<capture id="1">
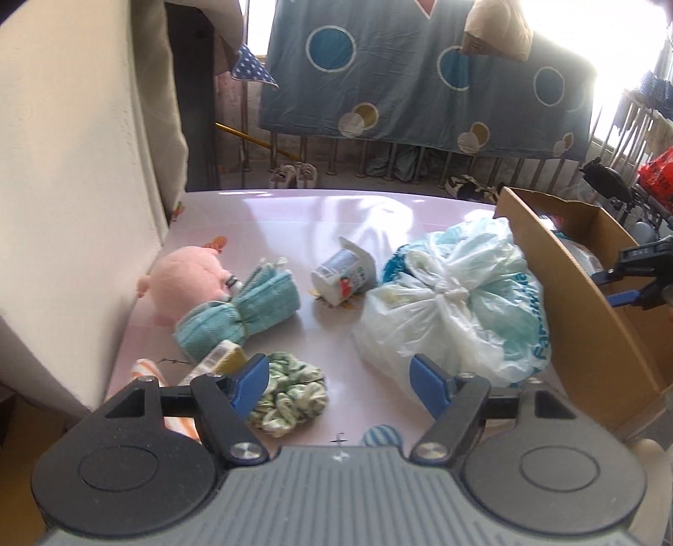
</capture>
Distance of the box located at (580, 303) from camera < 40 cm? Yes.
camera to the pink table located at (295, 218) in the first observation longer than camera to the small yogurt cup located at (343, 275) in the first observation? Yes.
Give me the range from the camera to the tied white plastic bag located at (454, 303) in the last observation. That's 29.3 cm.
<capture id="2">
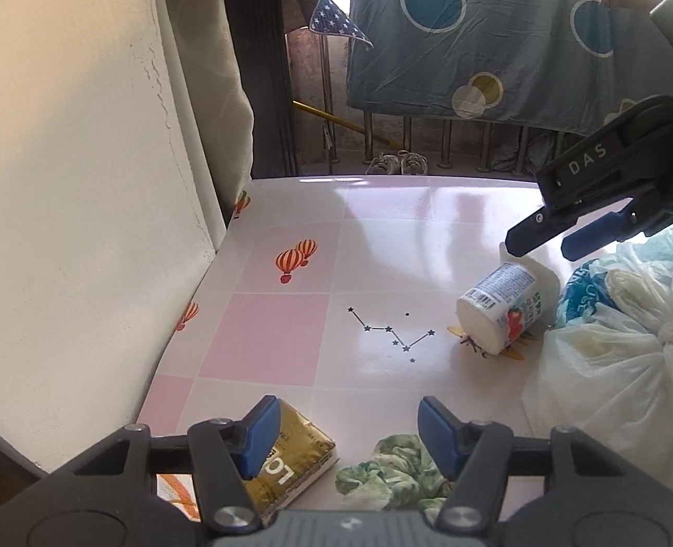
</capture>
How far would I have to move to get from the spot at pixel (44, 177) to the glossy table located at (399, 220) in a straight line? Somewhere around 34.5 cm.
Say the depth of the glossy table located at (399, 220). Approximately 42.3 cm.
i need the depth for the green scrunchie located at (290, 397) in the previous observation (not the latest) That's 26.3 cm.
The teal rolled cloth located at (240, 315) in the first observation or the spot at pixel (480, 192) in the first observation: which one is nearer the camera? I'd say the teal rolled cloth located at (240, 315) in the first observation.
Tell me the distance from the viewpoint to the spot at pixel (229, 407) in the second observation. Close to 26.9 cm.
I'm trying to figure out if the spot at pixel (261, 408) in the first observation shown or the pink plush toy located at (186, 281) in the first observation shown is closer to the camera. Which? It looks like the spot at pixel (261, 408) in the first observation shown is nearer.
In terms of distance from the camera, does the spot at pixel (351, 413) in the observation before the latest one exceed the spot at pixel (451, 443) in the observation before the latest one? Yes.
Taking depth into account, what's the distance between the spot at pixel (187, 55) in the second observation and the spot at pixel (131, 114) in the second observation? Looks like 12.7 cm.
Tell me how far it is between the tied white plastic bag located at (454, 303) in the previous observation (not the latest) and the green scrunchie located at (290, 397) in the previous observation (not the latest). Roughly 17.8 cm.
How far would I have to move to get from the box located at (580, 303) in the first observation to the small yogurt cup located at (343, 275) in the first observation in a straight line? About 28.7 cm apart.
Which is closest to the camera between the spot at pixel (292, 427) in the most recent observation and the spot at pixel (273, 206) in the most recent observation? That's the spot at pixel (292, 427) in the most recent observation.
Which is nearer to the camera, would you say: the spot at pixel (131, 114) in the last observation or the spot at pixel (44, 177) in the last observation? Looks like the spot at pixel (44, 177) in the last observation.
